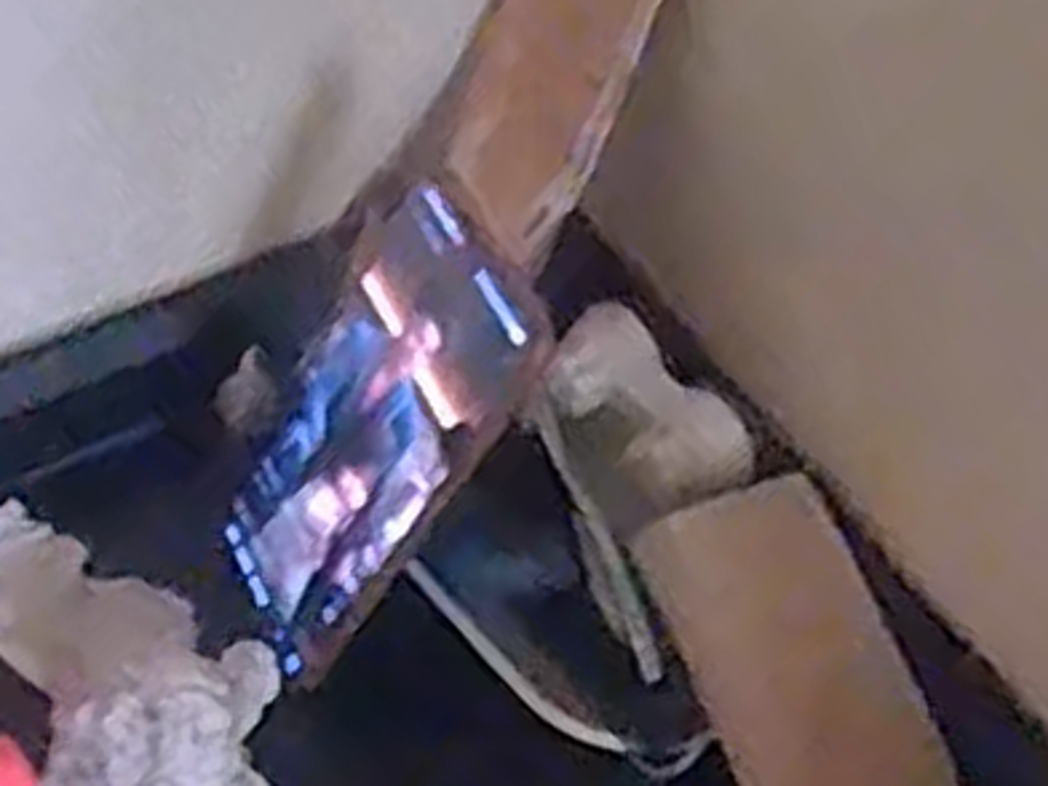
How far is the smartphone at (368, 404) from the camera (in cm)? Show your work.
Edges: (484, 236), (274, 653)
Real size across the line of sight ≈ 14.1 cm
Size in pixels = √((484 − 274)² + (653 − 236)²) = 467 px
Focal length ≈ 1800 px
Depth = focal length × real size ÷ size in pixels = 1800 × 14.1 ÷ 467 = 54.3 cm
